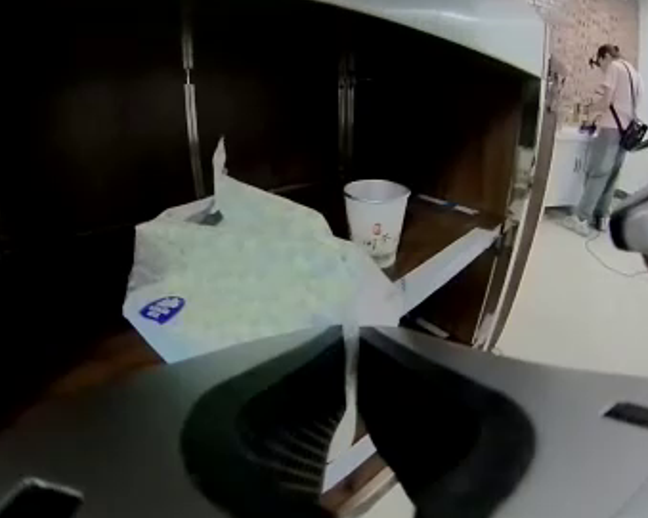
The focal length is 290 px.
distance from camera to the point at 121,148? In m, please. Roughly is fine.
roughly 0.39 m
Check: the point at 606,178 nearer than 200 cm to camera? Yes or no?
yes
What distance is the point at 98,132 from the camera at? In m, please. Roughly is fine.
roughly 0.36 m
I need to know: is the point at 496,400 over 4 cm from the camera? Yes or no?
yes
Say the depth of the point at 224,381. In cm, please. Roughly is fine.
roughly 8 cm
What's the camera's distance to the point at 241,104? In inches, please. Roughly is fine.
roughly 18 in
